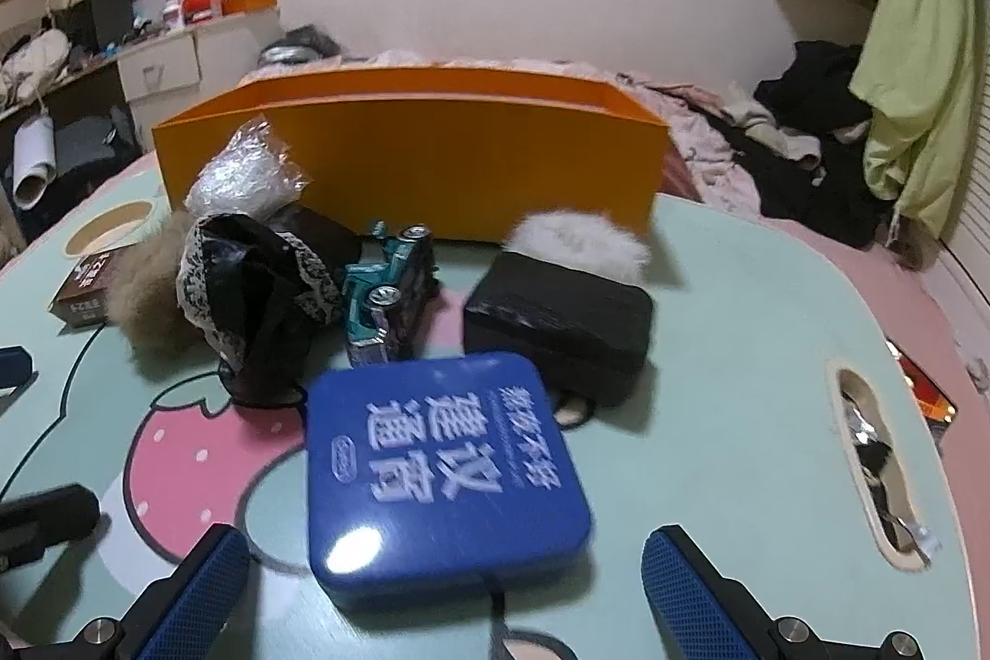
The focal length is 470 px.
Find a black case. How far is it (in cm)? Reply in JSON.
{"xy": [583, 326], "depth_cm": 12.9}
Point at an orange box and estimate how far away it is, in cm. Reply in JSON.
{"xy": [465, 150], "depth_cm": 16.7}
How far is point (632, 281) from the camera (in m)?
0.160
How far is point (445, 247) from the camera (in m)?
0.209
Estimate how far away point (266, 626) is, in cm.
9.7
